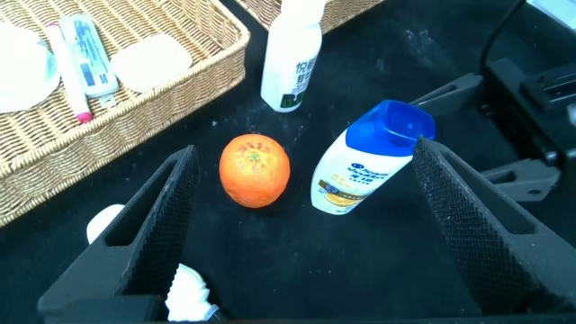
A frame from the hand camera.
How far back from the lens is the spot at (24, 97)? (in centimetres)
The range from the camera to the spot at (24, 97) is 32.1 centimetres.
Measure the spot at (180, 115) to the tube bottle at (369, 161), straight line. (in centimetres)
The spot at (180, 115) and the tube bottle at (369, 161) are 23.9 centimetres apart.
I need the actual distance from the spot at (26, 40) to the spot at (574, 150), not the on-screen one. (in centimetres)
A straight line from the spot at (26, 40) to the spot at (574, 150) would be 51.6 centimetres long.
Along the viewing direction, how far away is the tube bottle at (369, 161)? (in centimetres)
From the lens, the tube bottle at (369, 161) is about 22.0 centimetres away.
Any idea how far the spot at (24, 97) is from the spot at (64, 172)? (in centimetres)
The distance from the spot at (24, 97) to the spot at (64, 172) is 11.5 centimetres.
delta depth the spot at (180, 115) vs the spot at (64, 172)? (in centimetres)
Compared with the spot at (64, 172), the spot at (180, 115) is farther from the lens by 7.0 centimetres.
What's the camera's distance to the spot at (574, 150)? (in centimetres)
Along the camera's viewing axis, the spot at (574, 150) is 17.9 centimetres out.
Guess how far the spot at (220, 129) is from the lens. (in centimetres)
From the look of it, the spot at (220, 129) is 36.2 centimetres from the camera.
